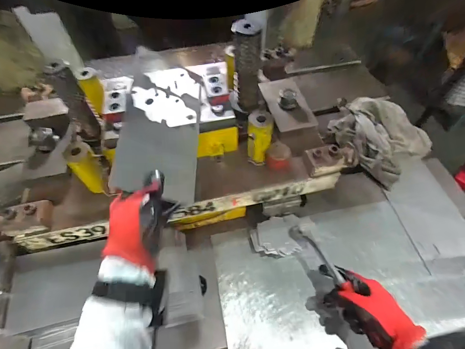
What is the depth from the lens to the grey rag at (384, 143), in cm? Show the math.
Opposite edges: (338, 98), (411, 158)
Real span across the view ≈ 23.3 cm
Span in pixels = sqrt((411 - 338)^2 + (158 - 98)^2) = 94 px
Focal length ≈ 280 px
Distance = focal length * real span / span in pixels = 280 * 23.3 / 94 = 69.4 cm
